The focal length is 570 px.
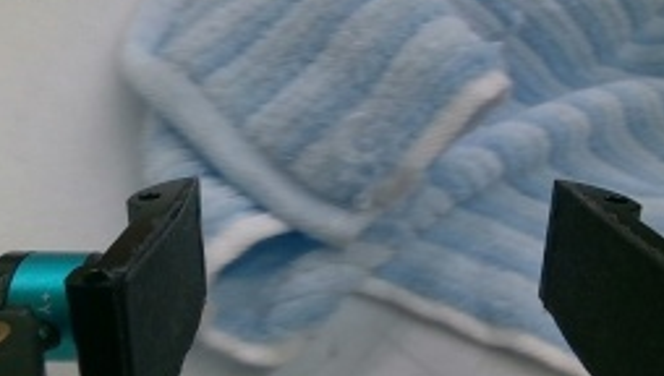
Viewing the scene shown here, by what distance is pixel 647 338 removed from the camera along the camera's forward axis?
0.242 ft

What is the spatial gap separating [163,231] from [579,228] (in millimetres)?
64

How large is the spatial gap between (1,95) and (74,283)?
0.143 meters

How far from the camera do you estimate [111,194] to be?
162 millimetres

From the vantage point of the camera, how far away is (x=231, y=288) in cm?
13.0

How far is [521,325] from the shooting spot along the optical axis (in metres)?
0.153

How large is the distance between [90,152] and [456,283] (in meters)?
0.115

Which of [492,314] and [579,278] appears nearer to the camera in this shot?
[579,278]

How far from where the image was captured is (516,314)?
0.154 meters

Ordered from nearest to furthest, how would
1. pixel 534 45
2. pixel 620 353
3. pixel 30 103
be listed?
pixel 620 353 → pixel 30 103 → pixel 534 45

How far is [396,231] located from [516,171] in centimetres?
4.9

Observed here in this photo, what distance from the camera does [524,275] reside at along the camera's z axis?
6.42 inches

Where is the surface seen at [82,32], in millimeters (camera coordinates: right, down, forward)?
(-93, -58, 209)

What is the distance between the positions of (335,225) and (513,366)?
59mm

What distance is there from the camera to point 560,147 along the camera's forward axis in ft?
0.629

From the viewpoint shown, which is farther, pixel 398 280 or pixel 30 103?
pixel 30 103

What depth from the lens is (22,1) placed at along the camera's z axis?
21.4 cm

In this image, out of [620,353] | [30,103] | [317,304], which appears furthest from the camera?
[30,103]

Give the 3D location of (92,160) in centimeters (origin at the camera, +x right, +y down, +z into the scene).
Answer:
(-7.2, -0.8, 16.9)

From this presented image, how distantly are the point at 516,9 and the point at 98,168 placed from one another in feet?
0.515

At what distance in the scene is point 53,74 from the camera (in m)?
0.190

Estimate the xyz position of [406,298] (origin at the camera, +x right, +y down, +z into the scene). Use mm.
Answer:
(20, 30, 156)

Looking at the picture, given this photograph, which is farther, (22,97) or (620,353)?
(22,97)
